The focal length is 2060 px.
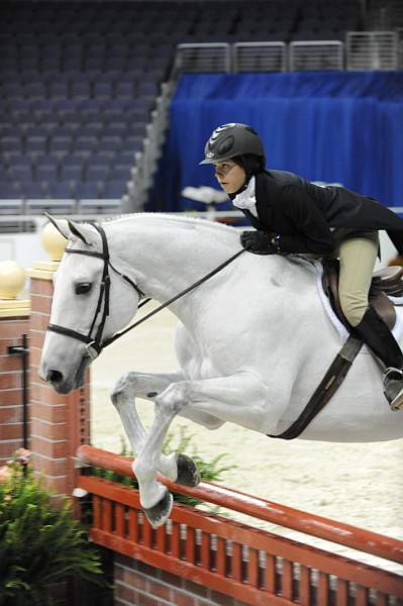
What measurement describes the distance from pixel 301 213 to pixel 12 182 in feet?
77.3

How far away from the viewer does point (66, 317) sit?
574 centimetres

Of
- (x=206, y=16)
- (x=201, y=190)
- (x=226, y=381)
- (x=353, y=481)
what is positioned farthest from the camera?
(x=206, y=16)

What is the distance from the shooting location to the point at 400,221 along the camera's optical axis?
6047mm

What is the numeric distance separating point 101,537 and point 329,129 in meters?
21.9

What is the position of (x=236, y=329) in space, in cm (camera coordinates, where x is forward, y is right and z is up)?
(572, 10, -7)

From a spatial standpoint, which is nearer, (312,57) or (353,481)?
(353,481)

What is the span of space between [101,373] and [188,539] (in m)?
9.36

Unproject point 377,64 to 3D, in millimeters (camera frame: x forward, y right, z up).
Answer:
(30797, 2633, 3579)

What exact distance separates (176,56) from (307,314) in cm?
2659

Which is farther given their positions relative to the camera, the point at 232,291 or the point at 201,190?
the point at 201,190

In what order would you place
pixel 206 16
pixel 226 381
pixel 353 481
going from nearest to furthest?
pixel 226 381 < pixel 353 481 < pixel 206 16

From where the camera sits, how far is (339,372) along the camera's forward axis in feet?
19.0

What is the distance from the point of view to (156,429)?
5.54 metres

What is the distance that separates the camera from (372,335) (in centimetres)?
579

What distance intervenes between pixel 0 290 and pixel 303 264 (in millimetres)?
2223

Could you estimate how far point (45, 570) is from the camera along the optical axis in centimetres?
675

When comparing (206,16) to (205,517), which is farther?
(206,16)

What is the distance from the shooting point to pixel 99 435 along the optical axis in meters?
11.5

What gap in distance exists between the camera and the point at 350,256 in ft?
19.2

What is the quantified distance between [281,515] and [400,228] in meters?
0.97

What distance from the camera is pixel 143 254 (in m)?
5.94

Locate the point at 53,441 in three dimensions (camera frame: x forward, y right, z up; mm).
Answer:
(7195, -520, -486)
